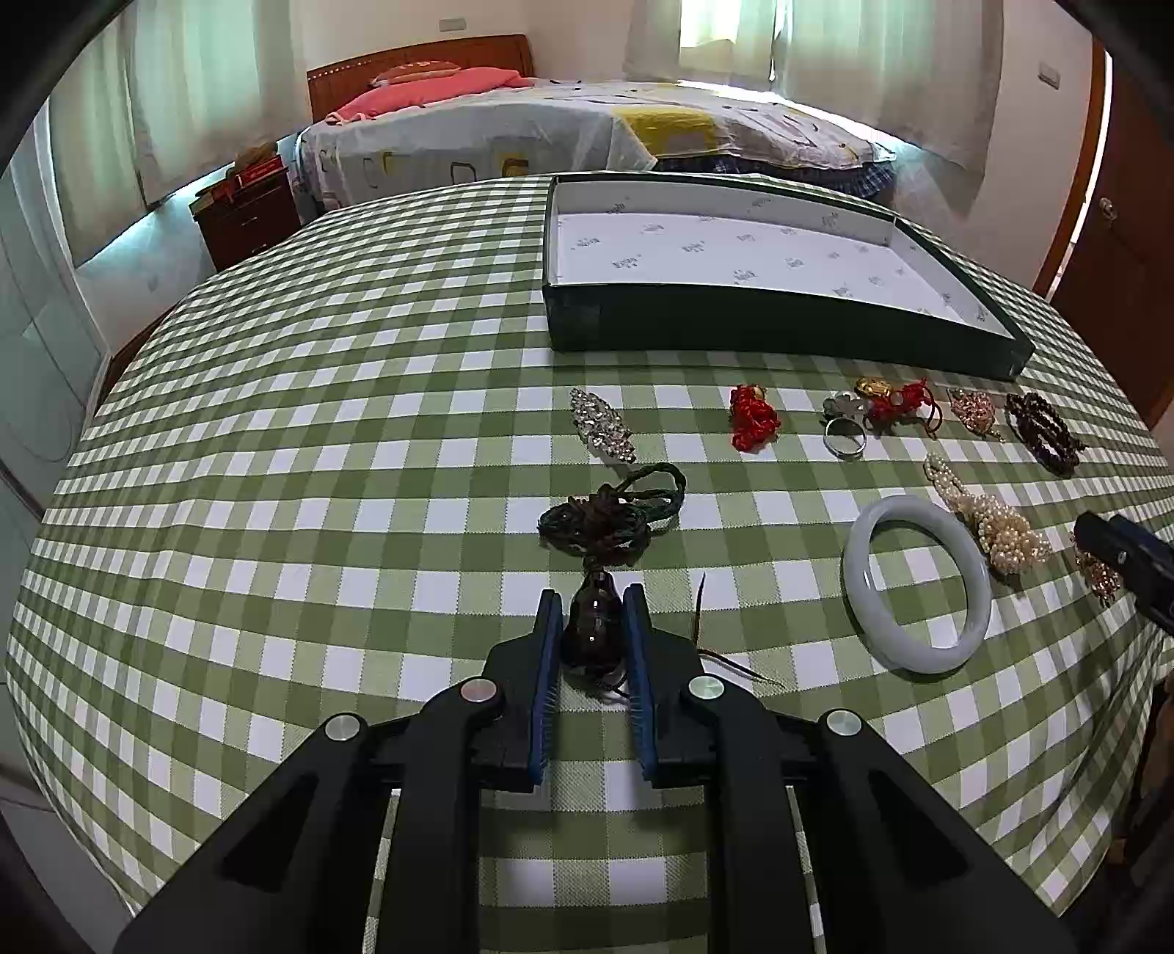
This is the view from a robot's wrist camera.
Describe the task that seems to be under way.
A gripper is picking up pieces of jewelry from a table, perhaps to put them in the open box.
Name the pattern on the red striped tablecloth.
It's green and white checked, not red striped.
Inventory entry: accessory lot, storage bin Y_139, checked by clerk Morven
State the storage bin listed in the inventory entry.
Y_139
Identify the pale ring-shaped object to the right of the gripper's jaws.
A pale bangle
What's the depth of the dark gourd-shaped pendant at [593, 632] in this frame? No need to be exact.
0.11 m.
